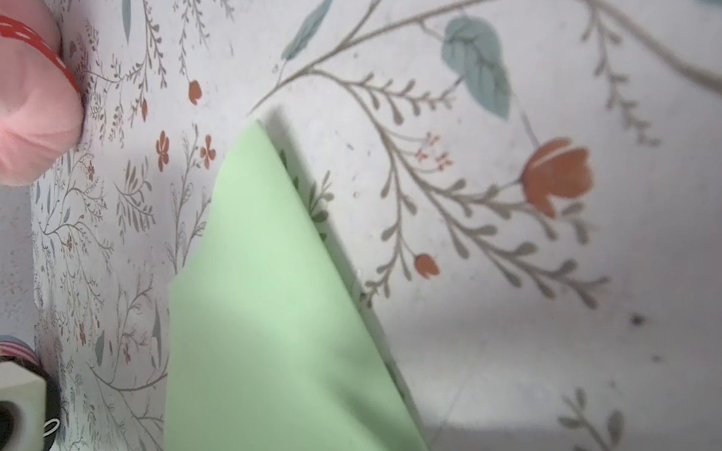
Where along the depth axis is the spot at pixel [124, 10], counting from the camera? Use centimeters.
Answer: Close to 21.9 cm.
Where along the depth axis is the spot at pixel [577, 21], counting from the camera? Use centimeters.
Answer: Close to 7.4 cm.
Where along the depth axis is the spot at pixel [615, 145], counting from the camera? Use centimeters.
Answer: Close to 7.0 cm.
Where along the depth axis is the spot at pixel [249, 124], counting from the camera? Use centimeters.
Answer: Close to 13.9 cm.
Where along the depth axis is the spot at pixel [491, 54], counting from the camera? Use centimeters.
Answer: Close to 8.4 cm.
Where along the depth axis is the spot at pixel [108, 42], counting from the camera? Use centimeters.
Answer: Close to 24.0 cm.
